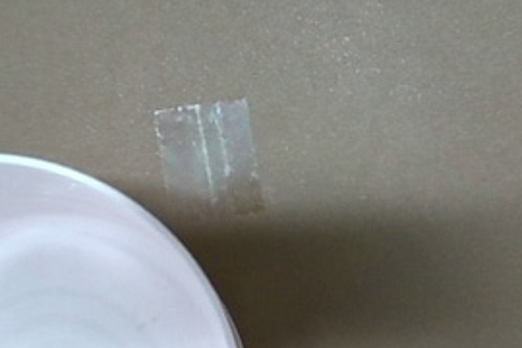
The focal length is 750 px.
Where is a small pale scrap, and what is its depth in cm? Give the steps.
Position in the image: (207, 157)
Endpoints: (200, 104), (217, 215)
Size in the image = sqrt((217 - 200)^2 + (215 - 104)^2) = 112 px
True size ≈ 2.8 cm
Distance from the camera = focal length * true size / size in the image = 750 * 2.8 / 112 = 18.8 cm
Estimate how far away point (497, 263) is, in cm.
18.7
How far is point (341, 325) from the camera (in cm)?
18.7
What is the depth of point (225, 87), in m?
0.19
